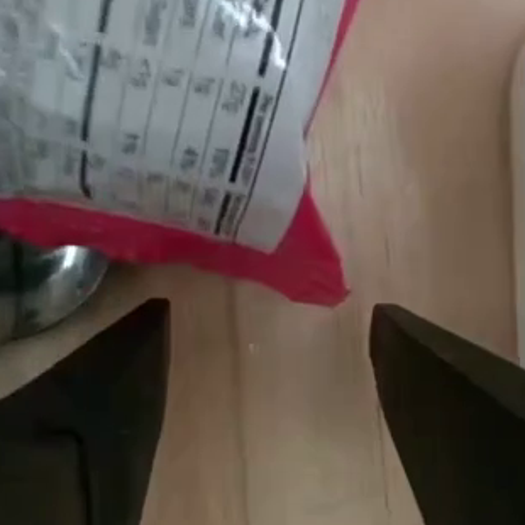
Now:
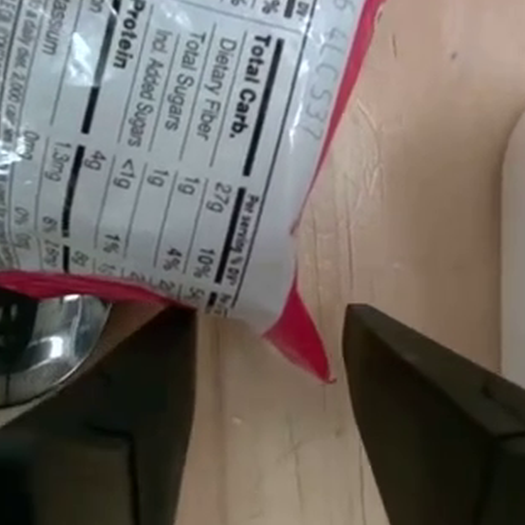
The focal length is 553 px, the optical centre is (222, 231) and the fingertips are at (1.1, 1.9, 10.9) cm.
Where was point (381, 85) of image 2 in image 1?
[386, 9]
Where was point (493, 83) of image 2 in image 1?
[498, 7]
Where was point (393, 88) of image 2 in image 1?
[399, 13]
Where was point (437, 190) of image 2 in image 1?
[447, 121]
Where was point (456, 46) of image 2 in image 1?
out of view
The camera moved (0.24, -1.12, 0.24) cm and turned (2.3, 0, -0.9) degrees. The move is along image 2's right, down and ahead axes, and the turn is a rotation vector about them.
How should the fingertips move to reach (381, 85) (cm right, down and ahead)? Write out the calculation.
Same point in image 1: (386, 9)
Lens distortion: small
Corrected for the turn = (386, 9) rotated by (-2.3, 0, 0.9) degrees = (387, 37)
Disparity in y = 37 - 85 = -48 px
Pixels from centre = 37 - 231 = -194 px
Depth = (focal length * move down - pixels from centre * move ahead) / disparity = (553 * (-1.12) - (-194) * 0.24) / (-48) = (-619.36 - (-46.56)) / (-48) = -572.8 / (-48) = 11.9 cm
Right of the camera = (x - centre x) * depth / focal length = (381 - 222) * 11.9 / 553 = 3.4 cm
Down from the camera = (y - centre y) * depth / focal length = (85 - 231) * 11.9 / 553 = -3.1 cm
Offset = (right, down, depth) - fingertips = (3.4, -3.1, 11.9) - (1.1, 1.9, 10.9) = (2.3, -5.0, 1.0) cm
Between the fingers? no
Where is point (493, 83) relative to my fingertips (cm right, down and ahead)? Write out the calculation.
Same point in image 1: (498, 7)
Lens distortion: small
Corrected for the turn = (498, 7) rotated by (-2.3, 0, 0.9) degrees = (497, 37)
Disparity in y = 37 - 83 = -46 px
Pixels from centre = 37 - 231 = -194 px
Depth = (focal length * move down - pixels from centre * move ahead) / disparity = (553 * (-1.12) - (-194) * 0.24) / (-46) = (-619.36 - (-46.56)) / (-46) = -572.8 / (-46) = 12.5 cm
Right of the camera = (x - centre x) * depth / focal length = (493 - 222) * 12.5 / 553 = 6.1 cm
Down from the camera = (y - centre y) * depth / focal length = (83 - 231) * 12.5 / 553 = -3.3 cm
Offset = (right, down, depth) - fingertips = (6.1, -3.3, 12.5) - (1.1, 1.9, 10.9) = (5.0, -5.2, 1.6) cm
Between the fingers? no
